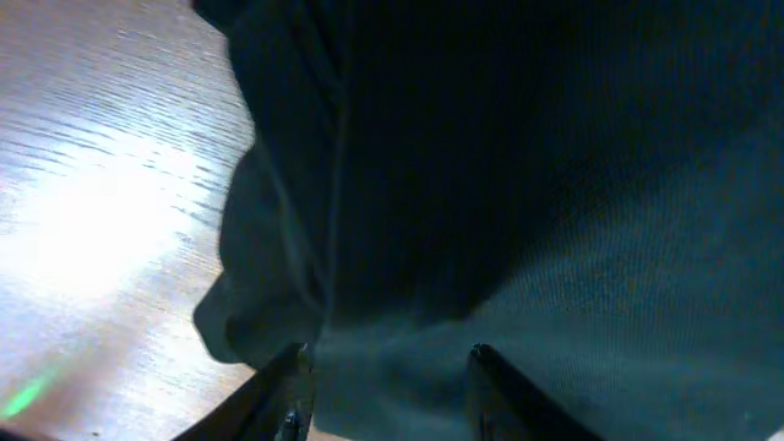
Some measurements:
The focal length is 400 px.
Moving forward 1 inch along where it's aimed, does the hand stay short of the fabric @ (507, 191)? Yes
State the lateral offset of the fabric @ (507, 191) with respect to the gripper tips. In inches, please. 1.5 inches to the right
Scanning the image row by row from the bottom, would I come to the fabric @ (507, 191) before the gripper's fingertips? No
